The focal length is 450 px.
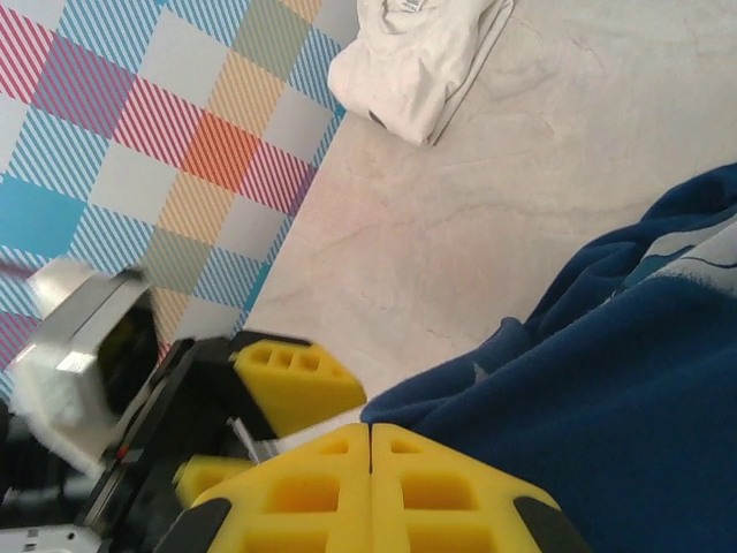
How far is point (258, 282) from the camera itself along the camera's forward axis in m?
0.74

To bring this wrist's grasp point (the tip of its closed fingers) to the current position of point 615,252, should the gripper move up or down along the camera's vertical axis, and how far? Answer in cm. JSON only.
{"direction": "up", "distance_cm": 4.9}

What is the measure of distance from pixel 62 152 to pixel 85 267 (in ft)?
1.57

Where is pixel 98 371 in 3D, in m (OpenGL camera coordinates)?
(-0.088, -0.031, -0.149)

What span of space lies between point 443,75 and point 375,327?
256 mm

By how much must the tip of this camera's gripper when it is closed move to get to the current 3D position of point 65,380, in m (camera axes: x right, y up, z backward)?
(-0.101, 0.001, -0.056)

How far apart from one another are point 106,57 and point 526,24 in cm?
47.2

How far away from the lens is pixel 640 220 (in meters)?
0.28

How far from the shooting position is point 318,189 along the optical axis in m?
0.63

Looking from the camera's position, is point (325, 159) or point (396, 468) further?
point (325, 159)

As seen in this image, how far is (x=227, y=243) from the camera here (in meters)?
0.69

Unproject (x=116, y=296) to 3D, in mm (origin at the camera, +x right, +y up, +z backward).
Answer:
(-89, -7, -163)

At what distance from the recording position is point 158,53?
1.826 feet

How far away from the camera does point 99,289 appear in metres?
0.16

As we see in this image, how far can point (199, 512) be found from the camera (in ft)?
0.20

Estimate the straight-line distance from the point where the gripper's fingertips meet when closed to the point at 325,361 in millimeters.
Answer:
131

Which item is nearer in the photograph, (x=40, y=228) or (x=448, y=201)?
(x=448, y=201)

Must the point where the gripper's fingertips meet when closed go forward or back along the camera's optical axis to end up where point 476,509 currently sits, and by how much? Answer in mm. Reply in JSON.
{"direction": "back", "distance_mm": 31}

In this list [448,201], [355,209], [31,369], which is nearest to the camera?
[31,369]

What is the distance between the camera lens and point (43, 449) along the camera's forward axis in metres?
0.20

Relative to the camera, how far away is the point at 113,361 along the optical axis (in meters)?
0.16

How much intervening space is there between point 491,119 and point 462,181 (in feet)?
0.20

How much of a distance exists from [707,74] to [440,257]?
222 millimetres

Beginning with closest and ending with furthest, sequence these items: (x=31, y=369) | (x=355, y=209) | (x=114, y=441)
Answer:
(x=31, y=369), (x=114, y=441), (x=355, y=209)

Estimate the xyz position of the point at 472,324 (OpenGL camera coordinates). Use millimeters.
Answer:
(87, -37, -359)

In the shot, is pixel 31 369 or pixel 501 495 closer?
pixel 501 495

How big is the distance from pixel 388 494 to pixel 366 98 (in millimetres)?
512
